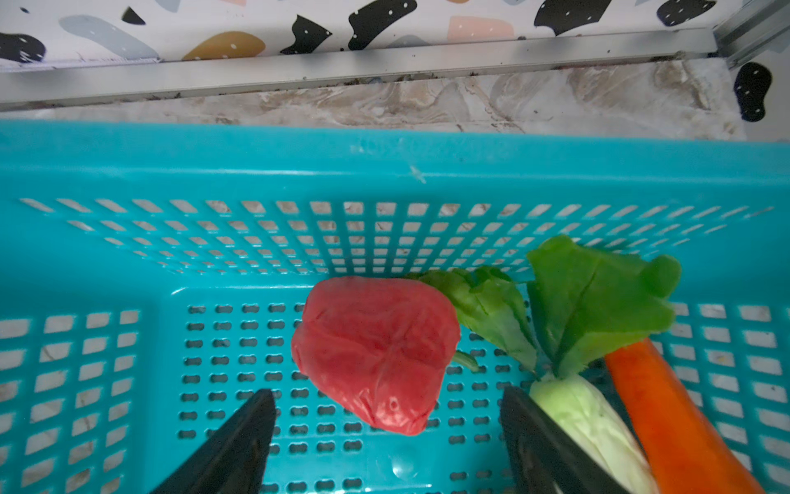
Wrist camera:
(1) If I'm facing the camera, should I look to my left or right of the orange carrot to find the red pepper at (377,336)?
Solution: Right
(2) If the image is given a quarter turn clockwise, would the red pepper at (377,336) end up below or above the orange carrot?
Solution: Above
